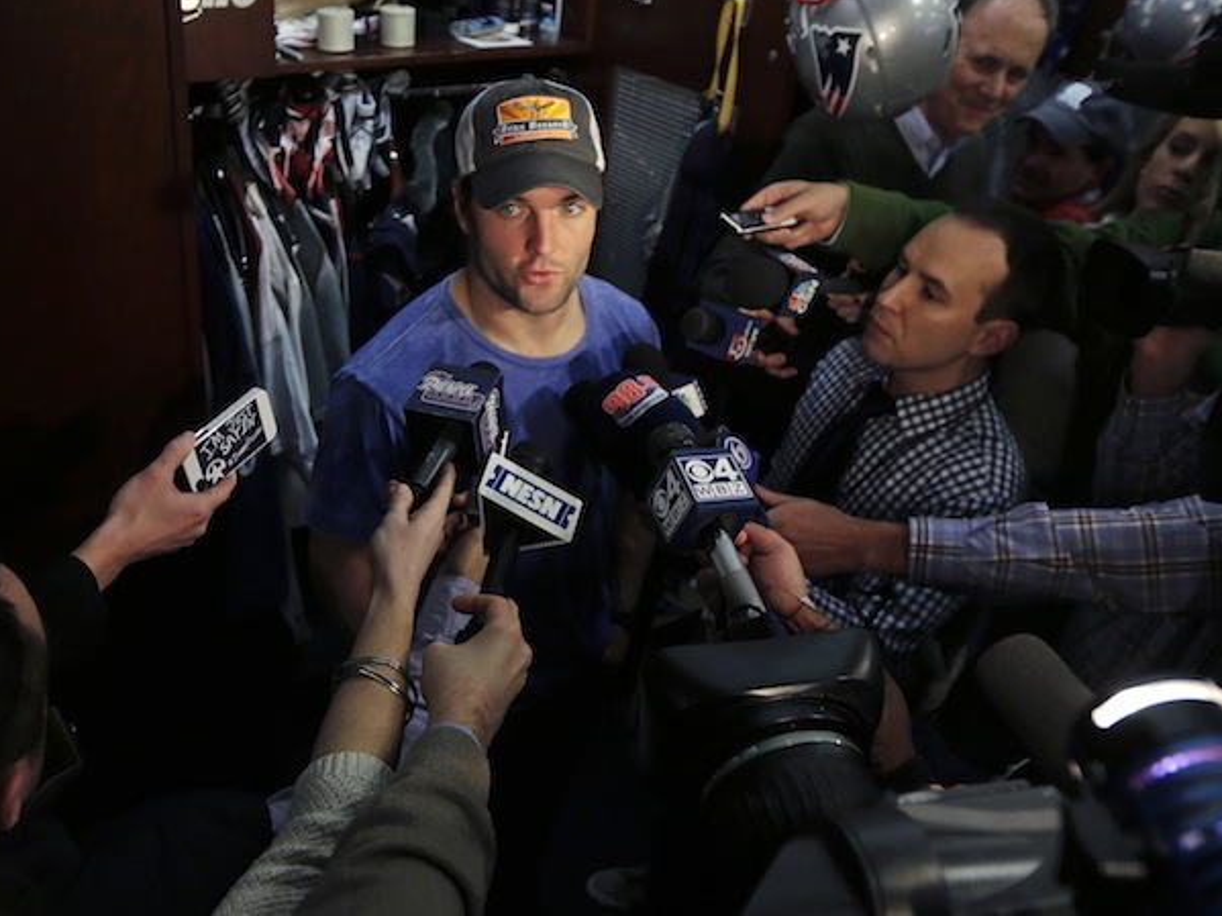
Prompt: what is distance of the handheld microphone near (678, 482) to the camera
Response: 82.7 centimetres

Prompt: Find the real distance, not the image one, between the handheld microphone near (678, 482) and the football helmet near (870, 1).
Response: 73.1 centimetres

Prompt: How far off is the football helmet near (870, 1) from whoever took this picture?
Response: 132.1 centimetres

